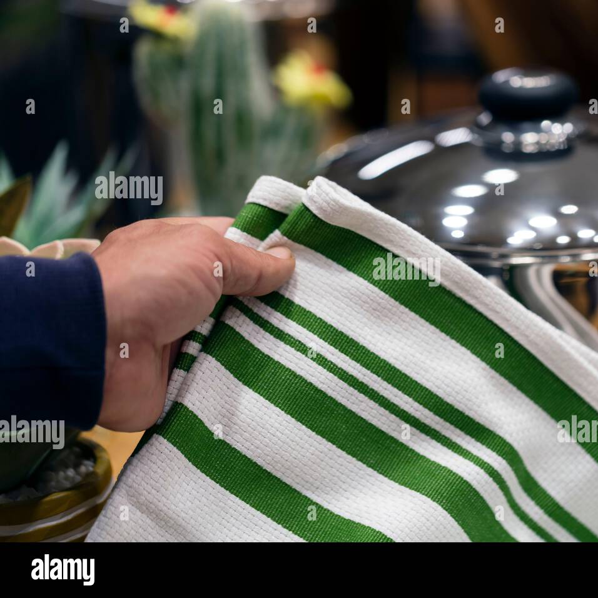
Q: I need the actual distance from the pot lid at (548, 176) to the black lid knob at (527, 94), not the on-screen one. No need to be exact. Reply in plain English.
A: The estimated distance from the black lid knob at (527, 94) to the pot lid at (548, 176) is 7cm.
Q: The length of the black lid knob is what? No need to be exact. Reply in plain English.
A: Measured along its longest side, the black lid knob is about 6cm.
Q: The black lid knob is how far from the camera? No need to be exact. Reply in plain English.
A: The picture puts the black lid knob at a depth of 83cm.
